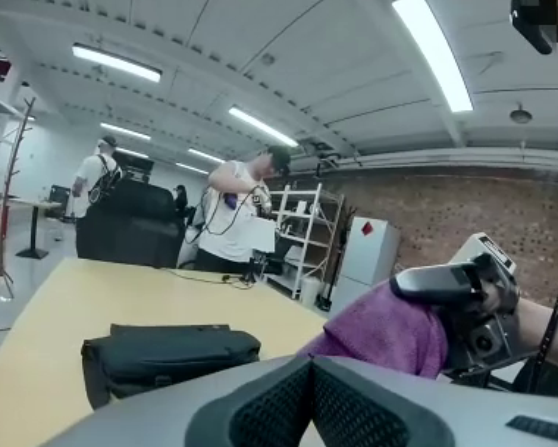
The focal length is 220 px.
Q: What is the depth value of the spot near (168, 358)?
A: That's 0.31 metres.
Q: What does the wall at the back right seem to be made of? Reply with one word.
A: Brick
Q: Tell me the distance between the camera and the spot at pixel (146, 134).
A: 4.94 metres, roughly.
Q: camera to the spot at pixel (215, 296) distance pls
A: Roughly 0.88 metres from the viewpoint.
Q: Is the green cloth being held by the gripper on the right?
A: The cloth by the gripper on the right is purple, not green.
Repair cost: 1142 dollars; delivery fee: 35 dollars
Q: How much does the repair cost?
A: 1142 dollars
Q: What's the depth of the spot at pixel (498, 174) in this frame?
A: The spot at pixel (498, 174) sits about 1.99 metres away.
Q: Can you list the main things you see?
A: Table, black bag, cloth, grippers, people, shelves, ceiling lights
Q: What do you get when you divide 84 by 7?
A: Dividing 84 by 7 gives 12.
